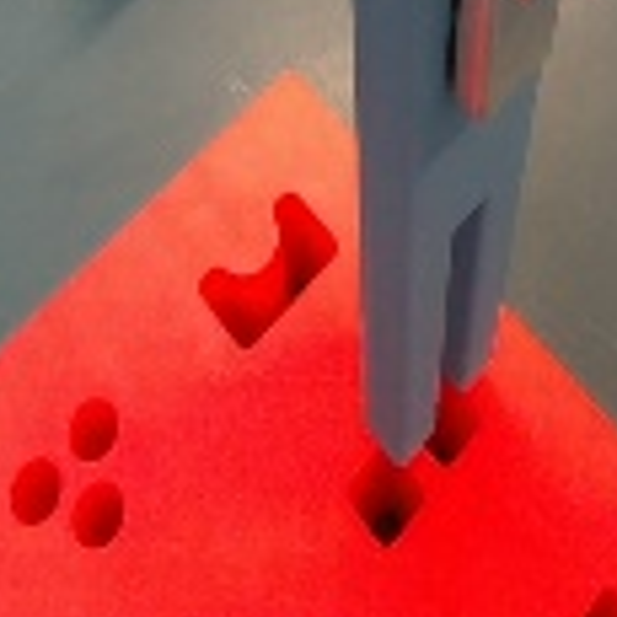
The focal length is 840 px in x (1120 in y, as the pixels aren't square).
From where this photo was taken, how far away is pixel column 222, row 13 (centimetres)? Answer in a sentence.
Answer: The distance from the camera to pixel column 222, row 13 is 38.7 cm.
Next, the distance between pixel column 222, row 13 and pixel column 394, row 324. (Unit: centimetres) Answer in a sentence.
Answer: A string stretched from pixel column 222, row 13 to pixel column 394, row 324 would measure 23.2 cm.
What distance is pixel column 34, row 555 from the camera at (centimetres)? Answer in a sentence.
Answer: The distance between the lens and pixel column 34, row 555 is 25.4 cm.
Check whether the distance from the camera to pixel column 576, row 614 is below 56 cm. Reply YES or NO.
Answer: YES
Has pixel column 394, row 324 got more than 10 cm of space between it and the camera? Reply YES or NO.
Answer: YES
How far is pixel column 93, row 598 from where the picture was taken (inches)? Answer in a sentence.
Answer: Relative to the camera, pixel column 93, row 598 sits at a depth of 9.7 in.
